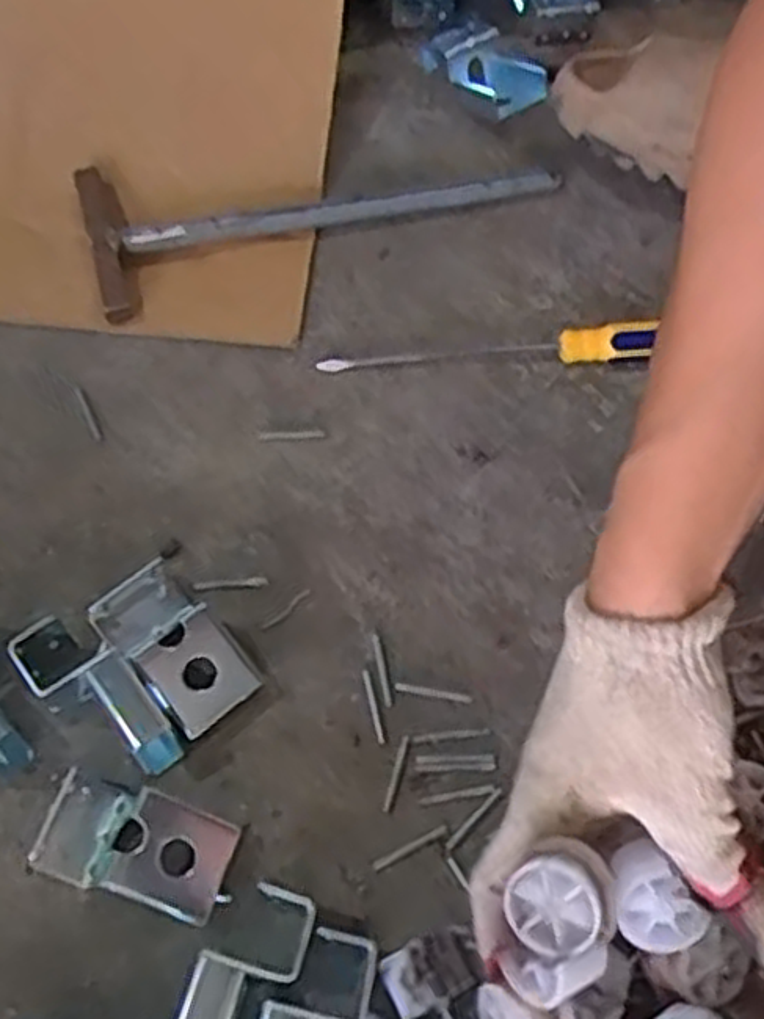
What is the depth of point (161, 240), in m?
0.627
